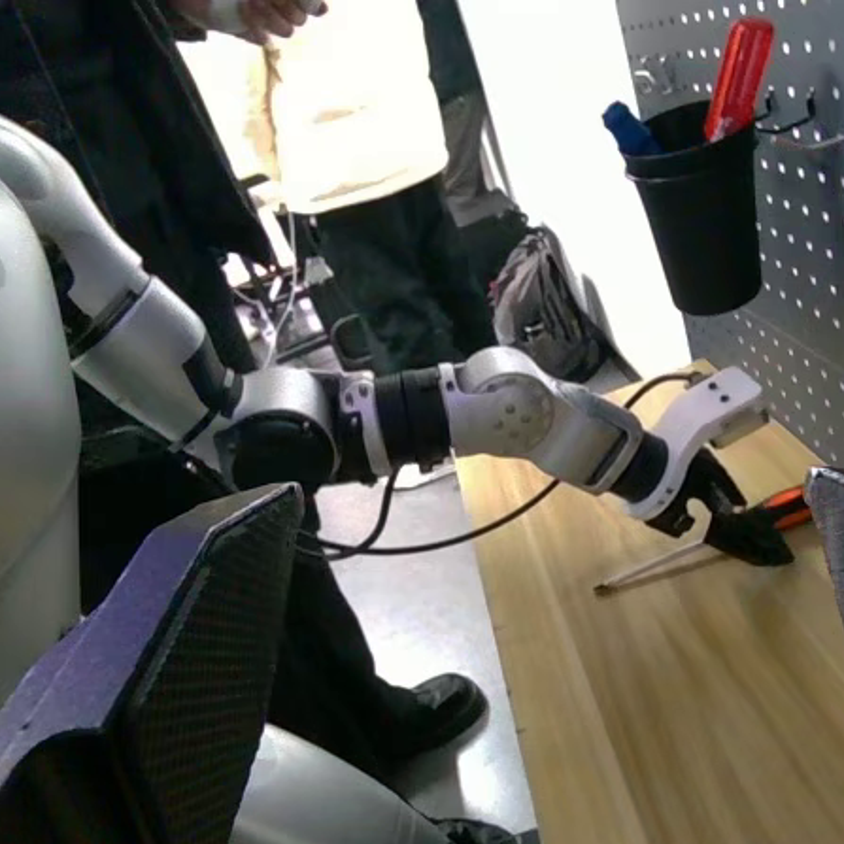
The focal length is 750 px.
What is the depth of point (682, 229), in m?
0.451
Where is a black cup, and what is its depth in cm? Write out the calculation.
Pixel: (697, 187)
Edge pixels: (688, 105), (697, 314)
Span in pixels = √((697 − 688)² + (314 − 105)²) = 209 px
Real span ≈ 12.8 cm
Depth = focal length × real span / span in pixels = 750 × 12.8 / 209 = 45.9 cm
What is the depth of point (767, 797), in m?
0.372
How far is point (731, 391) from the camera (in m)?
0.492
